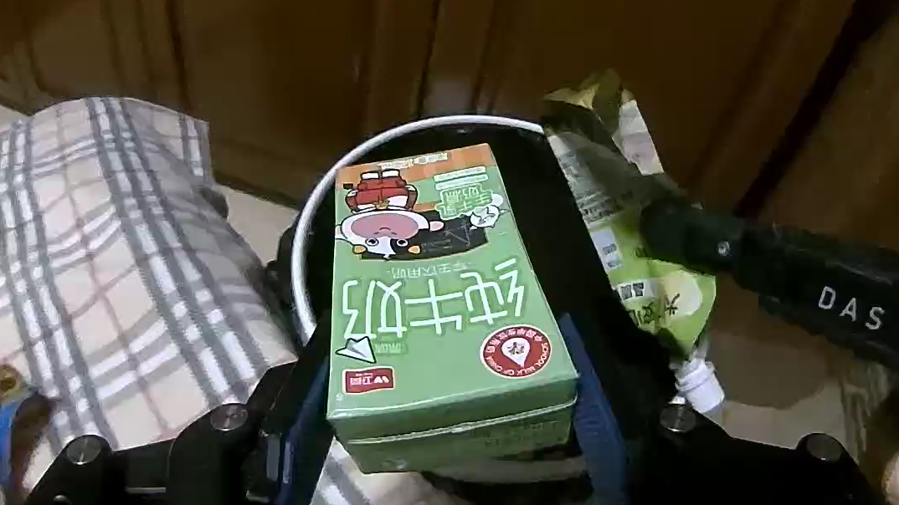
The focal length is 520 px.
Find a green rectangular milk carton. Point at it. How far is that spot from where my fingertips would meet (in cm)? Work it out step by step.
Where the fingertips would meet: pixel (451, 326), depth ≈ 13.1 cm
Green rectangular milk carton: pixel (440, 285), depth ≈ 10.6 cm
Forward = object depth - fingertip depth = 10.6 - 13.1 = -2.5 cm
Right of the fingertips ≈ -0.2 cm
Down from the fingertips ≈ -1.5 cm
Distance = sqrt(forward^2 + right^2 + down^2) = sqrt((-2.5)^2 + (-0.2)^2 + (-1.5)^2) = 2.9 cm
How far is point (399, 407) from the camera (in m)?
0.09
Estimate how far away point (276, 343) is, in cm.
20.1
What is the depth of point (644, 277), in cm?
19.2
